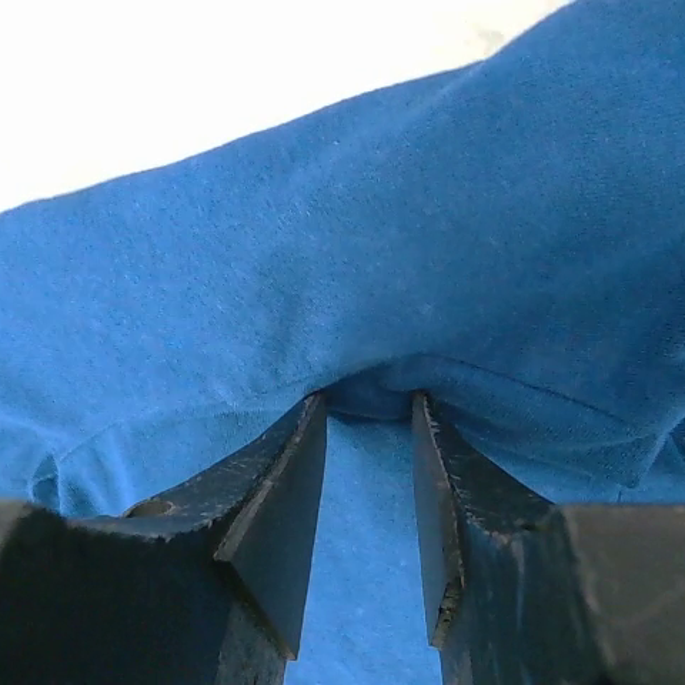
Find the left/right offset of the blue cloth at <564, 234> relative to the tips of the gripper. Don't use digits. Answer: right: four centimetres
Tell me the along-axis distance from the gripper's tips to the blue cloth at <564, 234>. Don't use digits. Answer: one centimetre
